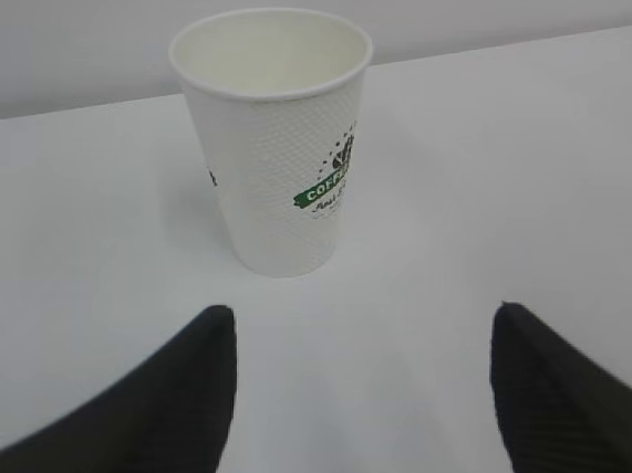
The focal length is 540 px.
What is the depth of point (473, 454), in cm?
21.9
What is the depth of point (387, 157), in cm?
37.7
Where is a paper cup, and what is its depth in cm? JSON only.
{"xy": [277, 143], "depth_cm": 21.9}
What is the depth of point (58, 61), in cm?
40.7
